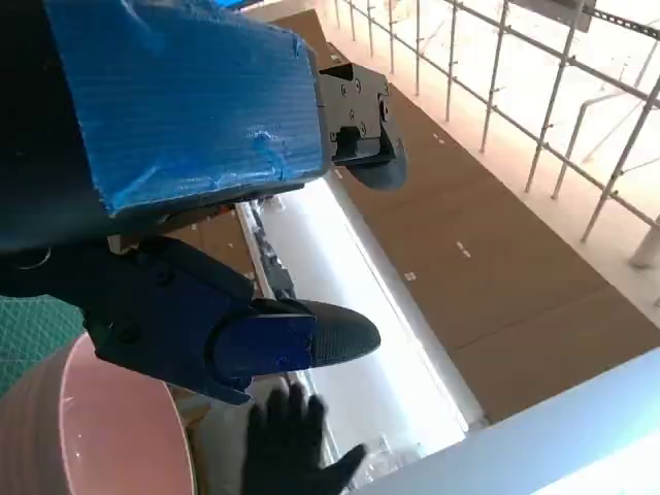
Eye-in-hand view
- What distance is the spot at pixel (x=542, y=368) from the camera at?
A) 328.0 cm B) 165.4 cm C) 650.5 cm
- B
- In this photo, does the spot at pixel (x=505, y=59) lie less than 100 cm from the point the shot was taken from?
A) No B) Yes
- A
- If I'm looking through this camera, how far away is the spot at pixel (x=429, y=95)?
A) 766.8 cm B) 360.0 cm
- B
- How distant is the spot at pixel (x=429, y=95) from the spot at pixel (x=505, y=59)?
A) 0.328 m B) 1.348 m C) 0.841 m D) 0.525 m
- C
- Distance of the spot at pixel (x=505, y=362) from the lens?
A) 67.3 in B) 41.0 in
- A
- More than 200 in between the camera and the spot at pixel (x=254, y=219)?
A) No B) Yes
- A
